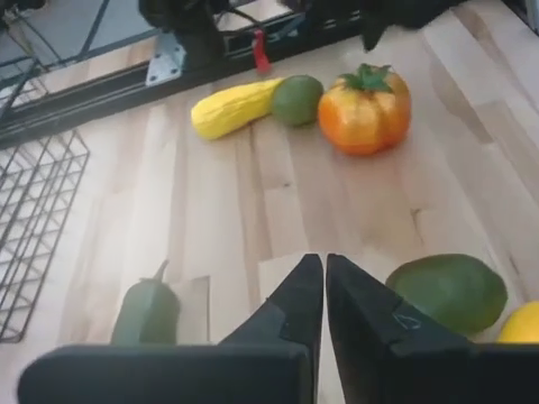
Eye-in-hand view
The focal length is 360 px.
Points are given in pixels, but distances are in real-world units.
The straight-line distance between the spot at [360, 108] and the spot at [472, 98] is 5.0 inches.
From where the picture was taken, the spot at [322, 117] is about 12.7 inches away.
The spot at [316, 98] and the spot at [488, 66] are 7.1 inches apart.
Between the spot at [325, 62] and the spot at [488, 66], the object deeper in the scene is the spot at [325, 62].
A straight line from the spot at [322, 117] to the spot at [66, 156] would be 13.8 inches long.
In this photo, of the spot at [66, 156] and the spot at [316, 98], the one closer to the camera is the spot at [316, 98].
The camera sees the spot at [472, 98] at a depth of 13.3 inches.
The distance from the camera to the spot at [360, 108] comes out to 11.7 inches.
